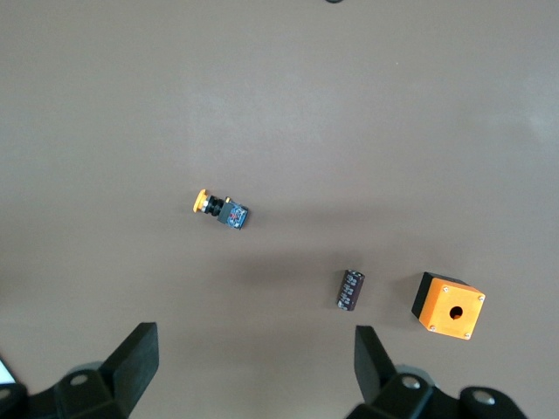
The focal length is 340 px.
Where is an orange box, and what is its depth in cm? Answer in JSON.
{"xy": [447, 304], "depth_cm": 51.1}
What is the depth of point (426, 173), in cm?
54.2
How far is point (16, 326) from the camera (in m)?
0.565
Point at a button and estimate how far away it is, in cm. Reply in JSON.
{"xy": [220, 210], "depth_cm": 51.9}
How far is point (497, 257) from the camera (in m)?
0.567
